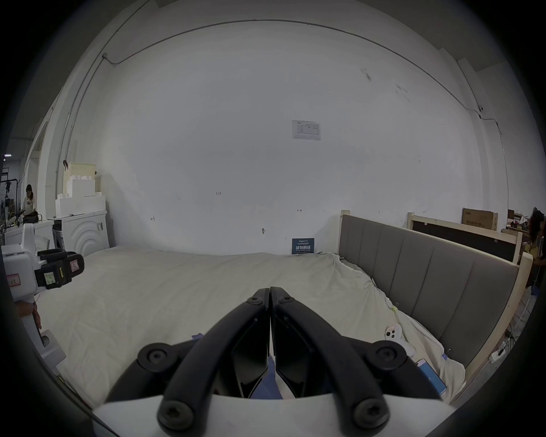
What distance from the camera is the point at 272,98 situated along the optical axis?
1.089m

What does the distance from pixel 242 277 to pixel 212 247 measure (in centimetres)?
52.8

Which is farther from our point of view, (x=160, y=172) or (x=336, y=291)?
(x=160, y=172)

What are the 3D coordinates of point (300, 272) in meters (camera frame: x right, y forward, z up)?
(0.152, 0.864, -0.300)

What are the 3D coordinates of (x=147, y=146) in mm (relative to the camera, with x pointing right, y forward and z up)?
(-1154, 1089, 663)

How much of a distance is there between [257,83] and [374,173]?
128.1cm

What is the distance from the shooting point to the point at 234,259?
3.525 ft

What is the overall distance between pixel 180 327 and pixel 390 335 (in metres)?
0.679

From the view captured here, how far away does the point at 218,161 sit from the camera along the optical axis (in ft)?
3.750

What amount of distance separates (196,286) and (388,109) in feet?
7.072

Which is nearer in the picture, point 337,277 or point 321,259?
point 337,277

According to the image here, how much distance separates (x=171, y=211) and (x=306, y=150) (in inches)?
47.16

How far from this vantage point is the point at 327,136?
1.149 m

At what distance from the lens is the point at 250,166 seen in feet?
3.801

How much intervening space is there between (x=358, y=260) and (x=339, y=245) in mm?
307

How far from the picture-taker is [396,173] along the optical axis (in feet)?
3.947

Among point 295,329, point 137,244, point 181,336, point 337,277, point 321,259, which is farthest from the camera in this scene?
point 137,244

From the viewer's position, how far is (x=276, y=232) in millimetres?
1225

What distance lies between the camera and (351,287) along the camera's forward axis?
65.2 centimetres

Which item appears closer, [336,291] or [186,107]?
[336,291]

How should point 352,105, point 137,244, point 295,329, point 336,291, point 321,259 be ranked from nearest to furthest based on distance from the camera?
point 295,329
point 336,291
point 321,259
point 352,105
point 137,244

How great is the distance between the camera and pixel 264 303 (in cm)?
8.4

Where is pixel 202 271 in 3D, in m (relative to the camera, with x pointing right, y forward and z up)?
(-0.406, 0.846, -0.305)
